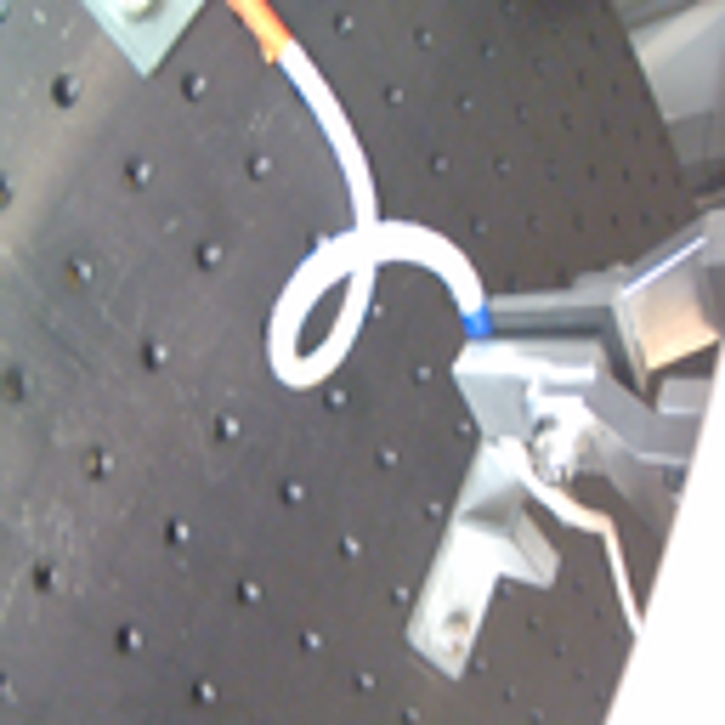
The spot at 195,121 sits fifteen centimetres from the camera.
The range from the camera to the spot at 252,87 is sixteen centimetres.
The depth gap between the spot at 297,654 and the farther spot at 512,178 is six centimetres.
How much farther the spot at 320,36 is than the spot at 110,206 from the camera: four centimetres.
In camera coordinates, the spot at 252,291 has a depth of sixteen centimetres.
